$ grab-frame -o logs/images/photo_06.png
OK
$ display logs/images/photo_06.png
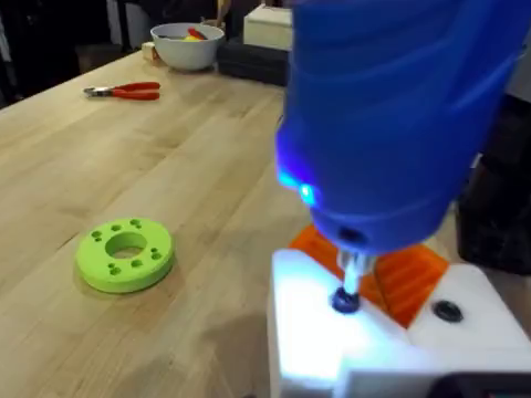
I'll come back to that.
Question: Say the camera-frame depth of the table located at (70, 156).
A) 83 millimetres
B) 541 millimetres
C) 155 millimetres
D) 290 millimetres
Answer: B)

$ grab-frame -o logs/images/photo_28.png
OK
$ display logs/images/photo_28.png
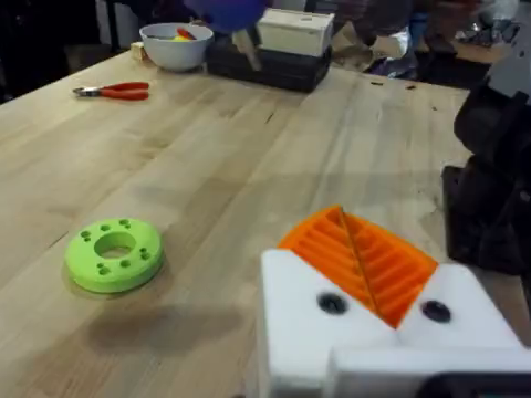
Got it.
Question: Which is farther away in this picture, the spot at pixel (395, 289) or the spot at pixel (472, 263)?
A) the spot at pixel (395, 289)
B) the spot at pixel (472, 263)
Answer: B)

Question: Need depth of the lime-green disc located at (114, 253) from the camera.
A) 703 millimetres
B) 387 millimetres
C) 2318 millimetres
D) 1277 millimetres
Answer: B)

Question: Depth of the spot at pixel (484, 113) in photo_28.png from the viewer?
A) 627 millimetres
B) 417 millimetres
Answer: B)

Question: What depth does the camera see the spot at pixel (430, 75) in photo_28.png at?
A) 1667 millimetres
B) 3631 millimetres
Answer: A)

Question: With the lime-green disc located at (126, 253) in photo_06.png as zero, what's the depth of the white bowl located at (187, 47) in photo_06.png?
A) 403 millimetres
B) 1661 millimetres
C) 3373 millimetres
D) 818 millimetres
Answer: A)

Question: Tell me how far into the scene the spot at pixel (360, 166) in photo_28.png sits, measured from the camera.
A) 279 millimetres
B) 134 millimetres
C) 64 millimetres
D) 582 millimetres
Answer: D)

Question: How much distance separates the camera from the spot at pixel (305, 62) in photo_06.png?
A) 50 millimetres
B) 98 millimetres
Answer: B)

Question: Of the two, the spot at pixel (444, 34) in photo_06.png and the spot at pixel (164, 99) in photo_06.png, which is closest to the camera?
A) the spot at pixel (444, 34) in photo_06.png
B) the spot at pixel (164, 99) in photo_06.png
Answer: A)

